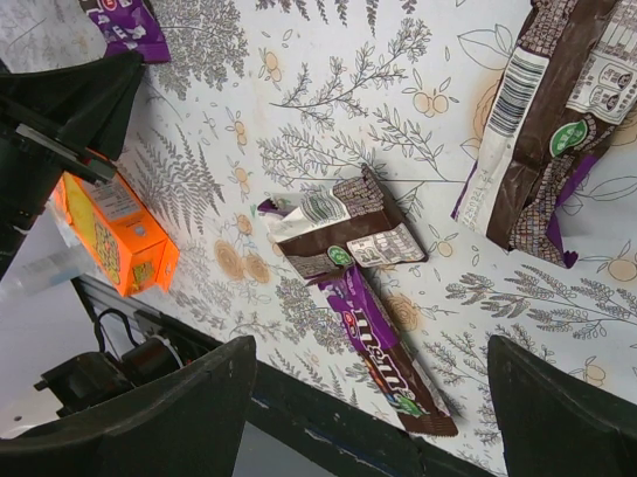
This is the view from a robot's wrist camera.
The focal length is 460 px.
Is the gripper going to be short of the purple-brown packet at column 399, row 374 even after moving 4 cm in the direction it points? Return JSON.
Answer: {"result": true}
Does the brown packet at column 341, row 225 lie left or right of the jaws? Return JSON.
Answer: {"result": "left"}
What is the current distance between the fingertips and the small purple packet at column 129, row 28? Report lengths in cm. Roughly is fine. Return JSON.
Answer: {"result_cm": 31}
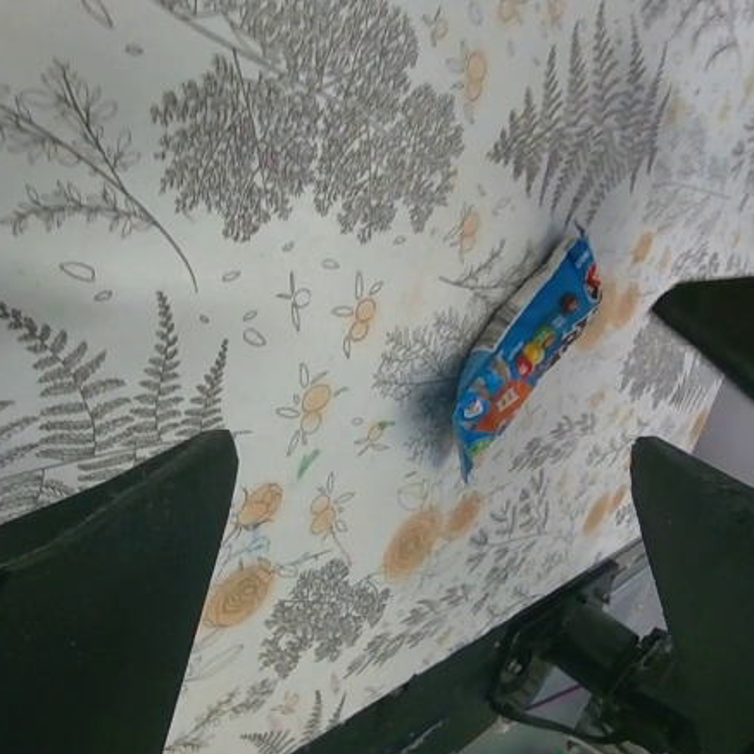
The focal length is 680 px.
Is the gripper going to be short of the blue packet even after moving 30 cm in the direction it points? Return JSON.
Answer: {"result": false}
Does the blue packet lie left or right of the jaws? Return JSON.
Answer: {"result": "right"}
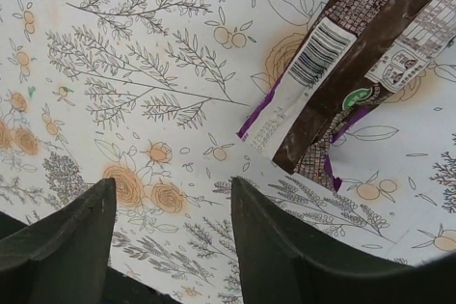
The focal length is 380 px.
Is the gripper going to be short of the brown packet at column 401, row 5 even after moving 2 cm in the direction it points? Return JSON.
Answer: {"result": true}
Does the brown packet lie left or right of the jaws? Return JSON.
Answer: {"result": "right"}
